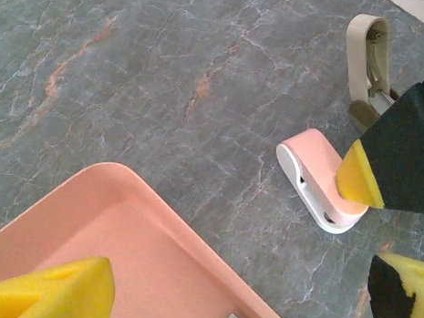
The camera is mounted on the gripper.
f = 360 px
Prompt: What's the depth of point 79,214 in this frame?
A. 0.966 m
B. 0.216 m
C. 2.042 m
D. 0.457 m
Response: B

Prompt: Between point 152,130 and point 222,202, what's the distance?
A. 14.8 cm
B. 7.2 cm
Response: B

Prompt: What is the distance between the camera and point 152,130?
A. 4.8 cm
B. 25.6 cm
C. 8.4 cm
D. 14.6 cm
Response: B

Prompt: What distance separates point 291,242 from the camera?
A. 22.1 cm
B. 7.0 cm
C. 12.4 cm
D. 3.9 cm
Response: A

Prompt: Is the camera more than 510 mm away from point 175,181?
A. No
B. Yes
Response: A

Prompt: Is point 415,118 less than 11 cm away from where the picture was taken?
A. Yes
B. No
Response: B

